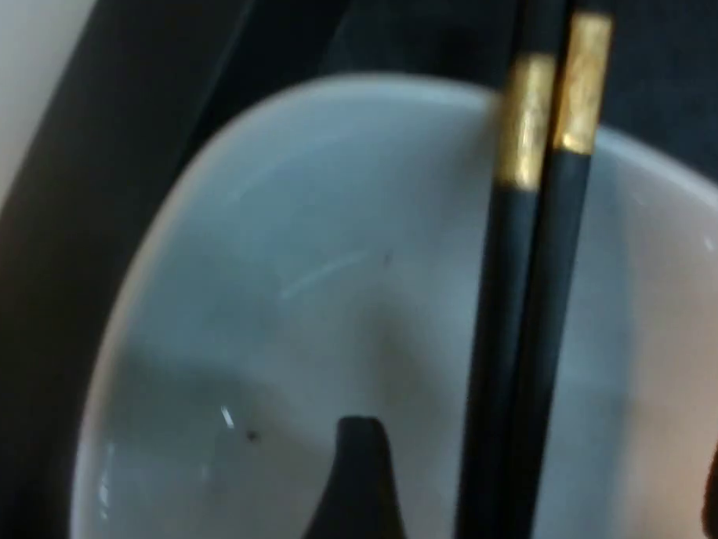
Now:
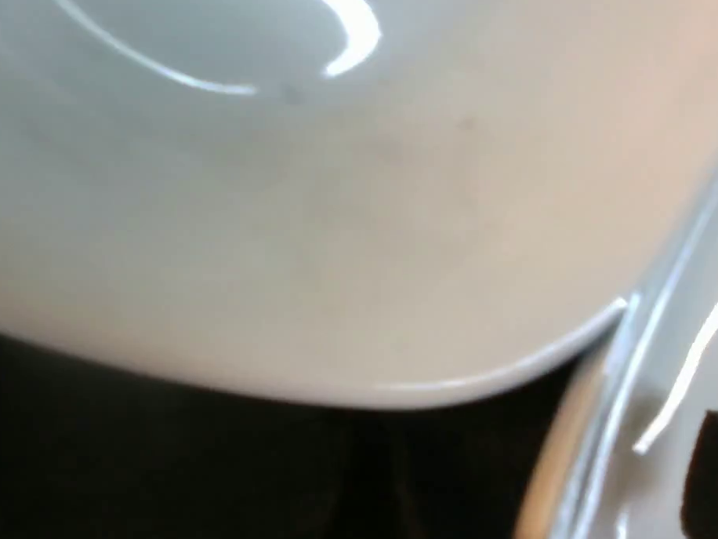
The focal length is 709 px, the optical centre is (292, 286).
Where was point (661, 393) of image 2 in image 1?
out of view
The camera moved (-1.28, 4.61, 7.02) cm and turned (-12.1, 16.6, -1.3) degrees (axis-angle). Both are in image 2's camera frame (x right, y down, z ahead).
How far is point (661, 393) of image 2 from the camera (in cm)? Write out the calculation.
Match in image 1: out of view, so can't triangulate
Depth by eye ≈ 13.3 cm
